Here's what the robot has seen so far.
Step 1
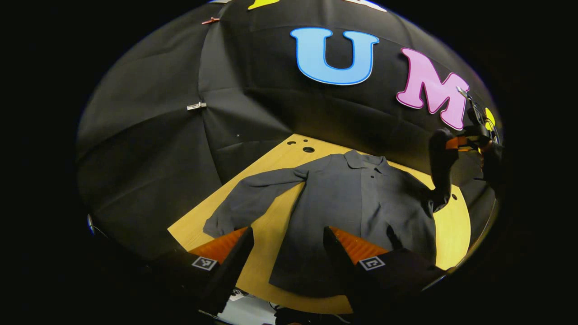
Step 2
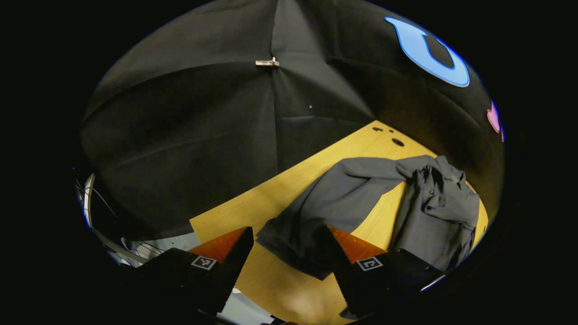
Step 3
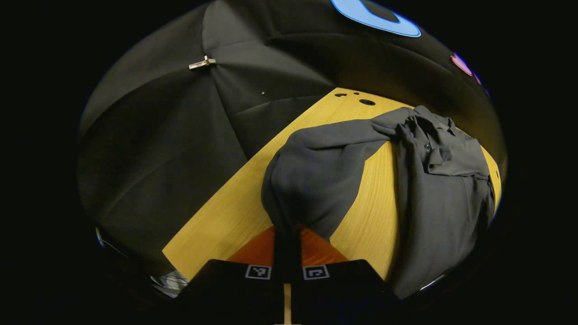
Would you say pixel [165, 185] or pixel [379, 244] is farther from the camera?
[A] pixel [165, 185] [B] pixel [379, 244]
A
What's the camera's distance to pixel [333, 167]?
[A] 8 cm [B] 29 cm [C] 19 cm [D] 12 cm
C
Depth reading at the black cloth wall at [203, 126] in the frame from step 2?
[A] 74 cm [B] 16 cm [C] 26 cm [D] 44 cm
D
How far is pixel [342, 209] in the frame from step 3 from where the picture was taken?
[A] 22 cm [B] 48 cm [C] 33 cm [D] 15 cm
D
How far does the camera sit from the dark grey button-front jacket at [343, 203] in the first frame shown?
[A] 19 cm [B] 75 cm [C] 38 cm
C
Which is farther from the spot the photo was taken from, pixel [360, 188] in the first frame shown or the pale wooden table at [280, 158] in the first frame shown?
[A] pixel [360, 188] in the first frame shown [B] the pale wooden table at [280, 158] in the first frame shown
B
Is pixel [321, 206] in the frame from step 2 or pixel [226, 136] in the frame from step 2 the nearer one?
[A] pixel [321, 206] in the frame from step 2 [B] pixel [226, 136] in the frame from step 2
A
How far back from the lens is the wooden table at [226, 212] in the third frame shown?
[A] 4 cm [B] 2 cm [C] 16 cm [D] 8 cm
C
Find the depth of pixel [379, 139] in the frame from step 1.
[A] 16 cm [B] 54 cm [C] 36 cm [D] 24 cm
B
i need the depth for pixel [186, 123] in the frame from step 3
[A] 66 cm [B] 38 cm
B
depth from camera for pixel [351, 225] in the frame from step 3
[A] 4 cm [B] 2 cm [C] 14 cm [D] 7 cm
C
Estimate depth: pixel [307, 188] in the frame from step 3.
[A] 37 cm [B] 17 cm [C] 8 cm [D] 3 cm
B
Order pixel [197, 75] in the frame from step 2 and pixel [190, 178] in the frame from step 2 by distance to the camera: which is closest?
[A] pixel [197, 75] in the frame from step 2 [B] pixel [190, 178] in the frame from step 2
A
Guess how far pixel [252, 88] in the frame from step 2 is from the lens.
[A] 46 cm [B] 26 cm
A
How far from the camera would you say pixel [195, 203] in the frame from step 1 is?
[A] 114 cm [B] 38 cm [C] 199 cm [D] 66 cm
D
